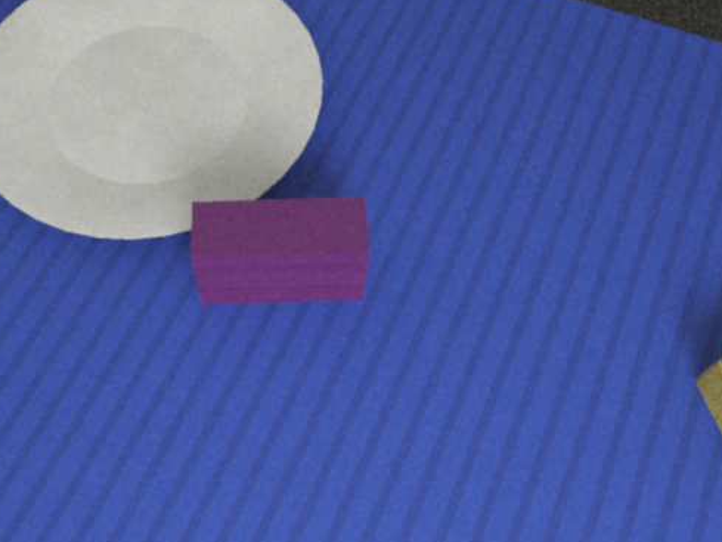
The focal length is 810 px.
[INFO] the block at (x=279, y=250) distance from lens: 429 mm
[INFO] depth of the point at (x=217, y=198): 491 mm
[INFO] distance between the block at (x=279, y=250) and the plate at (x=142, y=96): 184 mm
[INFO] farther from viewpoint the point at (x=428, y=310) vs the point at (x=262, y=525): the point at (x=428, y=310)
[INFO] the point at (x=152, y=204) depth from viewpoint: 491 mm
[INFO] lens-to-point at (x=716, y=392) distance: 450 mm
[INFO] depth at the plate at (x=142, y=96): 539 mm
